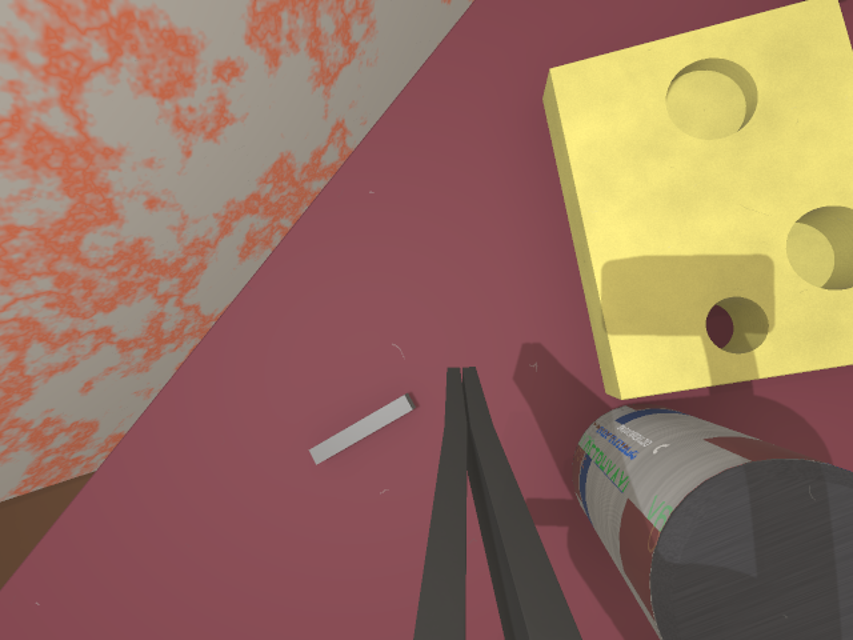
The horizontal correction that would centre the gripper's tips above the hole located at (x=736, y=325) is 12.6 centimetres.
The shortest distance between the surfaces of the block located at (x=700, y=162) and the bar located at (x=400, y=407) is 10.4 centimetres.
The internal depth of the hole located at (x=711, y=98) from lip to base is 0.9 centimetres.
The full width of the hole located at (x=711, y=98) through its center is 4.1 centimetres.
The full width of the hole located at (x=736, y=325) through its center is 2.6 centimetres.
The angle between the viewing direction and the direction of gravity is 9°.
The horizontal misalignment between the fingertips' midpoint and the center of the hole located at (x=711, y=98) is 17.8 centimetres.
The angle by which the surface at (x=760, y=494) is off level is 0°.
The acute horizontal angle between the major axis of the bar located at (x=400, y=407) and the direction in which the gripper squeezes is 29°.
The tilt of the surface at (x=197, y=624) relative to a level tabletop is 0°.
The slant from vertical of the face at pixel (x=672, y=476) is 0°.
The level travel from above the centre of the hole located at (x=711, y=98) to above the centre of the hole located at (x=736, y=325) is 10.9 centimetres.
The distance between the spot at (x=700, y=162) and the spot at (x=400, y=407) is 19.4 centimetres.
